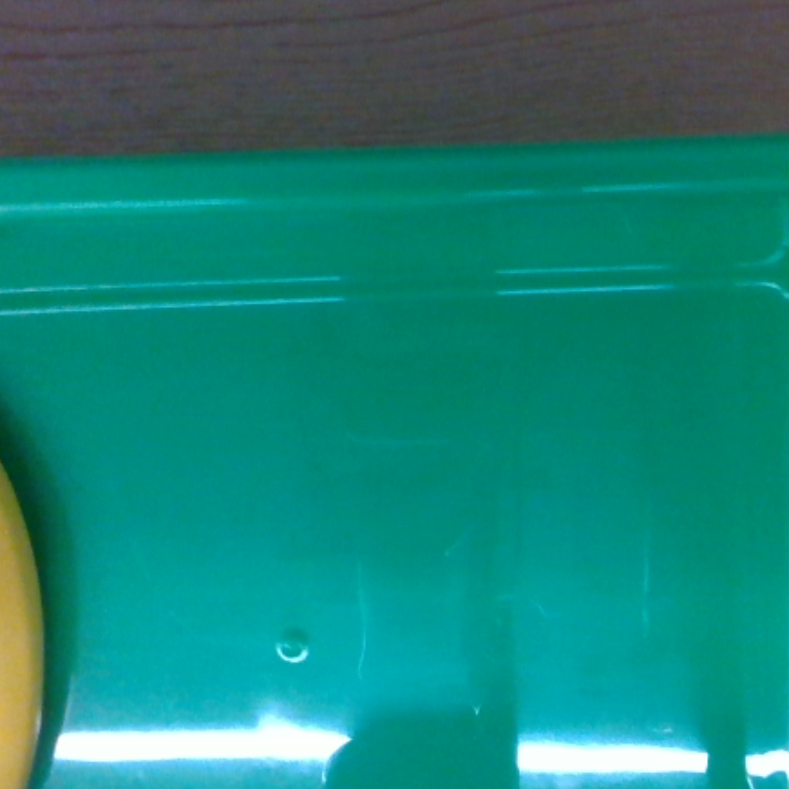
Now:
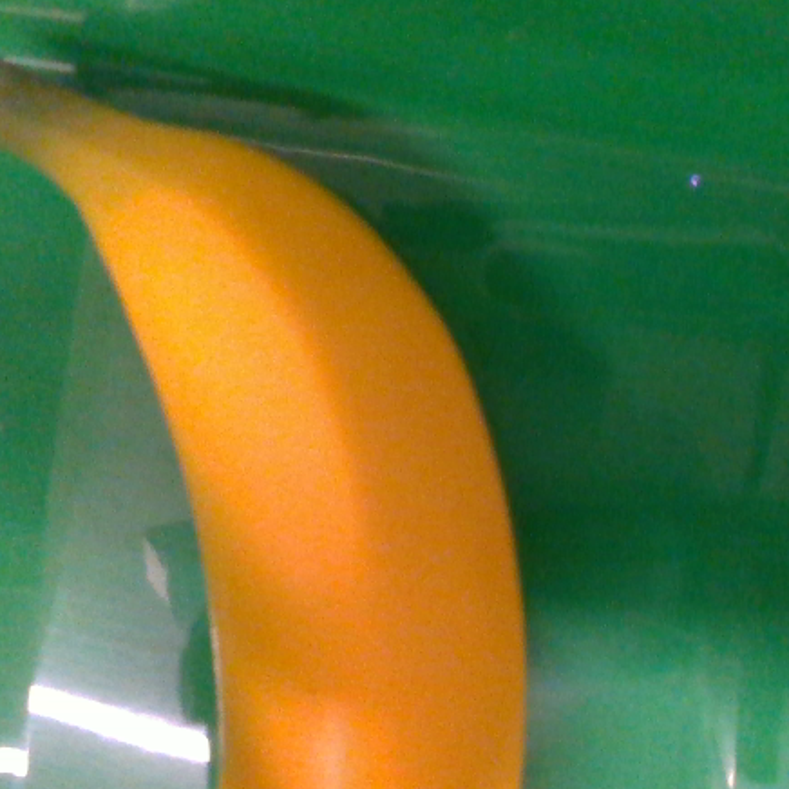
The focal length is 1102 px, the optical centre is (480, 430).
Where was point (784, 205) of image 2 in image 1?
[102, 320]
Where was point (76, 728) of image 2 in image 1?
out of view
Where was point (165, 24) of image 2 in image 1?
out of view
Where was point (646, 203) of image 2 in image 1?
[43, 331]
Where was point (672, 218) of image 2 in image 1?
[56, 335]
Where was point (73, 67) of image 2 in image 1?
out of view
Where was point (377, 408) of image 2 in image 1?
out of view
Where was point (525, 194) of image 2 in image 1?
out of view
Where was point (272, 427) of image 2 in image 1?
out of view
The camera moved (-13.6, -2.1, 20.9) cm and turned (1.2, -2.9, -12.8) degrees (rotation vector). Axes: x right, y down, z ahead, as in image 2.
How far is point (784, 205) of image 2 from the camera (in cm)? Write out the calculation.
Match in image 1: (102, 320)
Lens distortion: small
Corrected for the turn = (102, 320) rotated by (-1.2, 2.9, 12.8) degrees = (194, 271)
Disparity in x = 194 - 784 = -590 px
Pixels from centre = 194 - 480 = -286 px
Depth = (focal length × move right - pixels from centre × move ahead) / disparity = (1102 × (-13.6) - (-286) × 20.9) / (-590) = (-14987.2 - (-5977.4)) / (-590) = -9009.8 / (-590) = 15.3 cm
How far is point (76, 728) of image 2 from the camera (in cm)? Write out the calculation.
Match in image 1: out of view, so can't triangulate
Depth ≈ 17.6 cm
